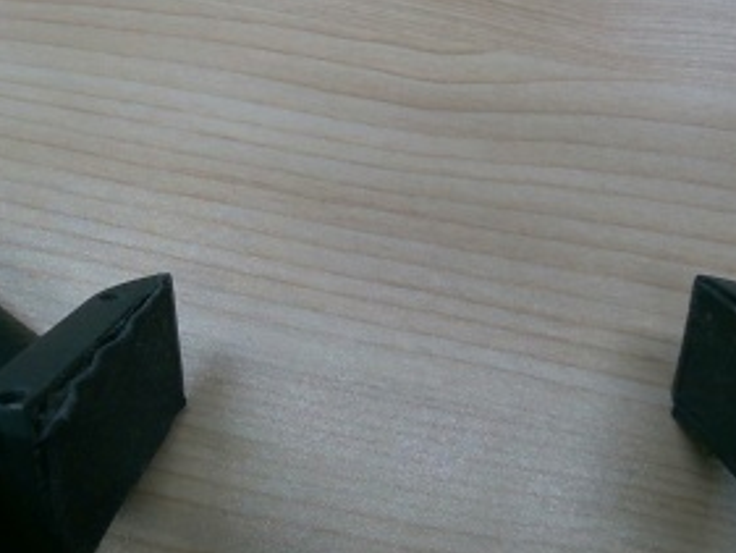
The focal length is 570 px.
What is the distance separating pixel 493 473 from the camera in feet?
0.30

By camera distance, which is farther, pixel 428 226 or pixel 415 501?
pixel 428 226

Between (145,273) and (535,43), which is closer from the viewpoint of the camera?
(145,273)

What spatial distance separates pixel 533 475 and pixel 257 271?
0.06m

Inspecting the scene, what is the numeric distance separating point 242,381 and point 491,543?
4.8 cm

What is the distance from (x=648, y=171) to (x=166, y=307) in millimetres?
98

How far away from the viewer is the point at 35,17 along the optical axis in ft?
0.49

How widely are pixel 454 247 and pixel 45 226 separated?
0.274 feet

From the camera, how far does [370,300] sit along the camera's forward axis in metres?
0.11

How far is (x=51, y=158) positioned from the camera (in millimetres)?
126

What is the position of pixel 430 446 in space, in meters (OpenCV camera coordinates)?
(0.010, 0.028, 0.094)

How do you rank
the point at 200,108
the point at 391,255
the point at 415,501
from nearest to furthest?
the point at 415,501 < the point at 391,255 < the point at 200,108

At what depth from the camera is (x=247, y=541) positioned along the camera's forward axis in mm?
89

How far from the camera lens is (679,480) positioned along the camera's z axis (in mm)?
90

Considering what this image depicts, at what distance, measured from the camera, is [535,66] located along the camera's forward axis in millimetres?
133

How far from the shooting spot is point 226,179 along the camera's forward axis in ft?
0.40

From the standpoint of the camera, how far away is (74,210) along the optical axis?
0.389ft

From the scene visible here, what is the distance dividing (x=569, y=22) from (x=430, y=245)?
74 millimetres

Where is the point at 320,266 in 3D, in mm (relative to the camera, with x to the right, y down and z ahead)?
(-9, -2, 110)

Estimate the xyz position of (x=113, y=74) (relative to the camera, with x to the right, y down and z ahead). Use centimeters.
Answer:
(-6.1, -4.9, 13.7)

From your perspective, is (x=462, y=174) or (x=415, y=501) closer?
(x=415, y=501)

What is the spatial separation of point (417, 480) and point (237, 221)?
0.200 ft

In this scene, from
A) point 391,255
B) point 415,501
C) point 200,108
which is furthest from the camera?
point 200,108
